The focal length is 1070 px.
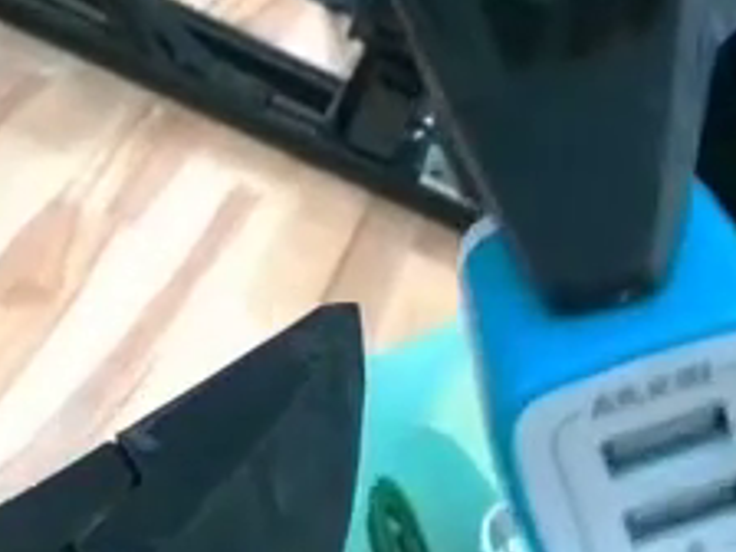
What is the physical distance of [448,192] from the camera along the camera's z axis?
25.16 inches

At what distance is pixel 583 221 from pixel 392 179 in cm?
53.8

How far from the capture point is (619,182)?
10.6 centimetres

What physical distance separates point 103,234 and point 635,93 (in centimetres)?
46.1

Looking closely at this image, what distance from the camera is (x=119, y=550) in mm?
64

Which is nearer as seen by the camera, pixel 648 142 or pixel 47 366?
pixel 648 142

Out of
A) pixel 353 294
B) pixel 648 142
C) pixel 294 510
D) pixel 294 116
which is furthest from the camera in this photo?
pixel 294 116

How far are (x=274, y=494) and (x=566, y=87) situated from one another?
6.1 centimetres

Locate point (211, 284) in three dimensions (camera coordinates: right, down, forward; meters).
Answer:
(-0.075, 0.003, 0.548)

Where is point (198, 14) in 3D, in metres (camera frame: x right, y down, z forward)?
(-0.105, -0.166, 0.689)

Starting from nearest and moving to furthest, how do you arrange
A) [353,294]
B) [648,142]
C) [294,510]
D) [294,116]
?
[294,510], [648,142], [353,294], [294,116]

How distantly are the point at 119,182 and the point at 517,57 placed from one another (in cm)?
47.6

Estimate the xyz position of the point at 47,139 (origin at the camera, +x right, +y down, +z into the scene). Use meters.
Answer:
(-0.164, -0.072, 0.583)

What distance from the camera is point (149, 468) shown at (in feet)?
0.244

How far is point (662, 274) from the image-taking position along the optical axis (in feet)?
0.325

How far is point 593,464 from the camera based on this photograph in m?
0.097

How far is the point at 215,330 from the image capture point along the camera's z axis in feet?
1.729

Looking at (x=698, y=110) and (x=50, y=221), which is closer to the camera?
(x=698, y=110)

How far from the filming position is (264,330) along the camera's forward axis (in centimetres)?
53.8

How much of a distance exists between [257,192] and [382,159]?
7.9cm

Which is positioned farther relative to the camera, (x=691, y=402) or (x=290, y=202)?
(x=290, y=202)

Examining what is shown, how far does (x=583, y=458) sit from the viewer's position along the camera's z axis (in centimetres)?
9.7

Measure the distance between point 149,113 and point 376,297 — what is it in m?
0.172
